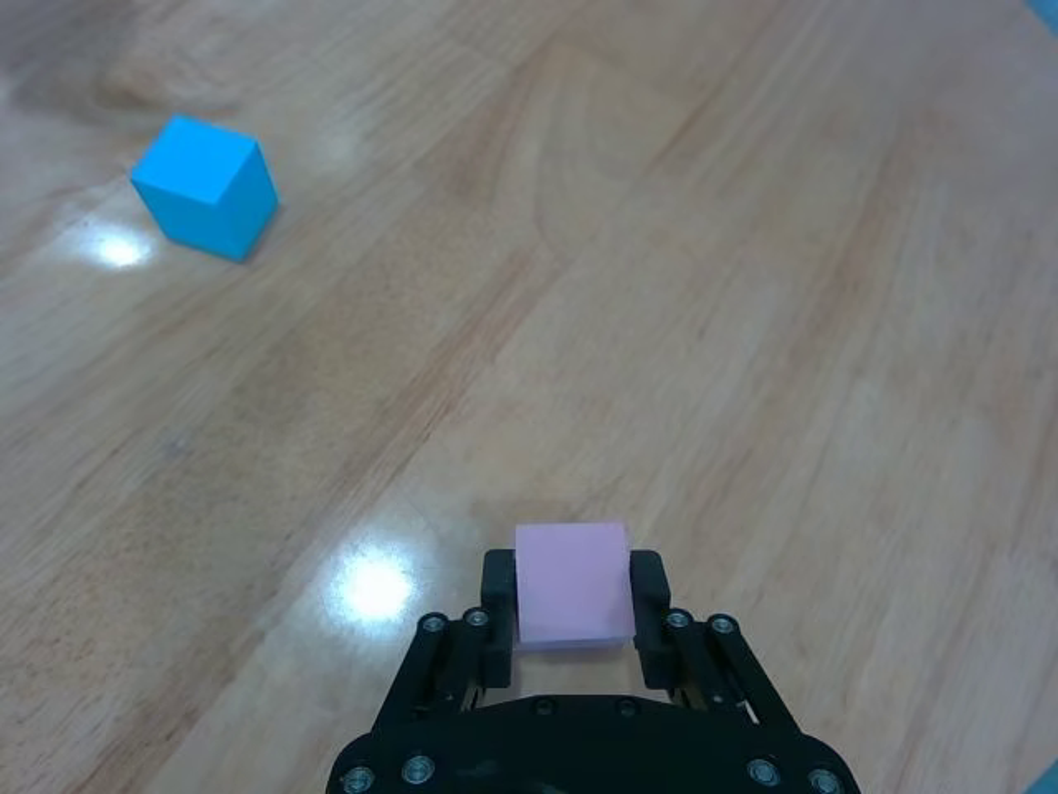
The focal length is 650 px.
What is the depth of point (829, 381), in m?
0.24
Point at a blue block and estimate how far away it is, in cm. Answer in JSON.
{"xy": [204, 182], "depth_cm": 20.8}
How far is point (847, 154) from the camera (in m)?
0.29
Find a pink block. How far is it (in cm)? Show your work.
Pixel: (574, 588)
Endpoints: (572, 524), (577, 643)
Size in the image = √((577 - 572)² + (643 - 524)²) = 119 px
Actual size ≈ 2.8 cm
Distance = focal length · actual size / size in the image = 650 · 2.8 / 119 = 15.3 cm
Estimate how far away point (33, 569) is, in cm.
18.3
